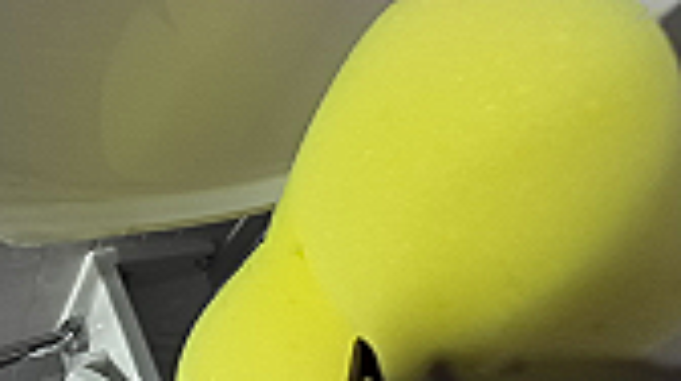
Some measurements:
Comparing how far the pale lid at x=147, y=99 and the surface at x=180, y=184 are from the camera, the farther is the surface at x=180, y=184.
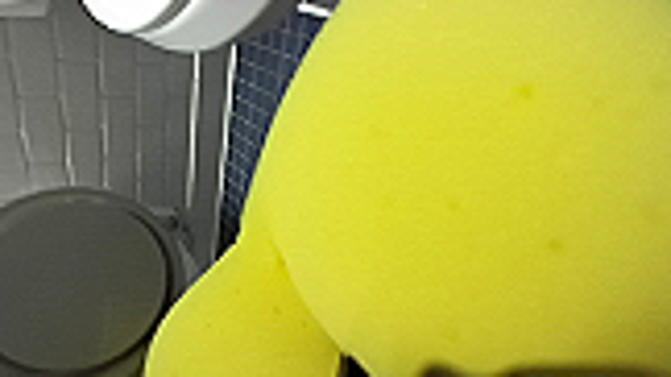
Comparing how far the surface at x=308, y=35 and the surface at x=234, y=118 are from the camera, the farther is the surface at x=234, y=118.
